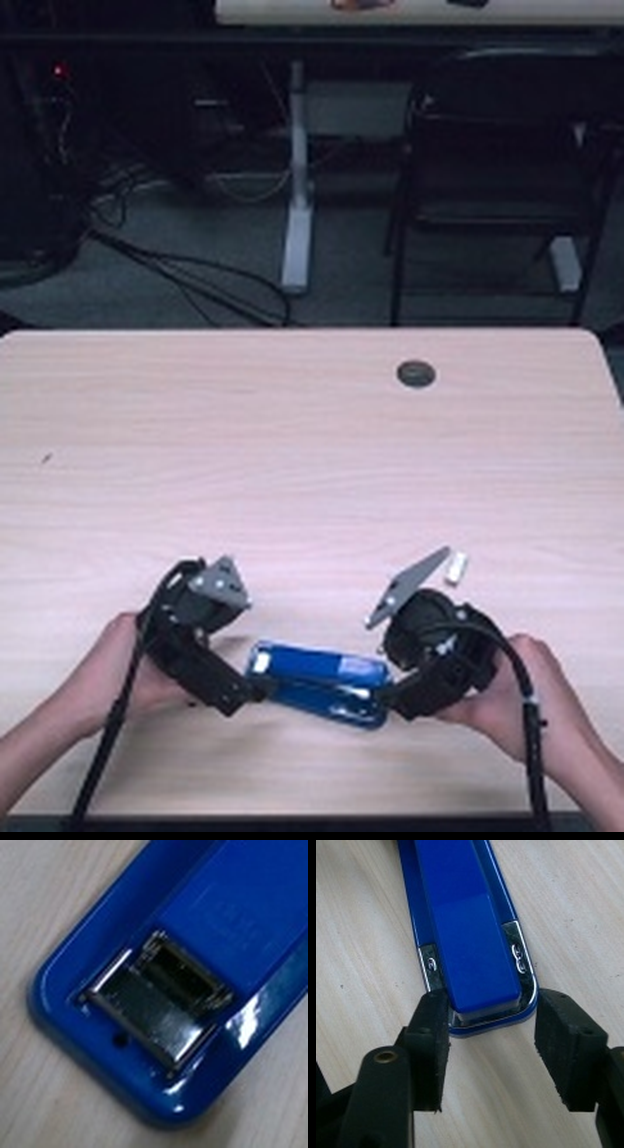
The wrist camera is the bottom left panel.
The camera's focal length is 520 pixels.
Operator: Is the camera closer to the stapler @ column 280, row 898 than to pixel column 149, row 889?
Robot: Yes
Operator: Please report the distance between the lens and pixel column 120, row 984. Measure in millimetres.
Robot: 115 mm
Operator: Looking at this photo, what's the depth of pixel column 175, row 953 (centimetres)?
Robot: 11 cm
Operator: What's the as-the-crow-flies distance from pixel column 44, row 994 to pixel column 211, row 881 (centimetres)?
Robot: 4 cm
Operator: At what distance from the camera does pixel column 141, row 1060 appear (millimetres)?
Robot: 117 mm
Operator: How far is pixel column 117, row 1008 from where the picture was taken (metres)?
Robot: 0.12 m
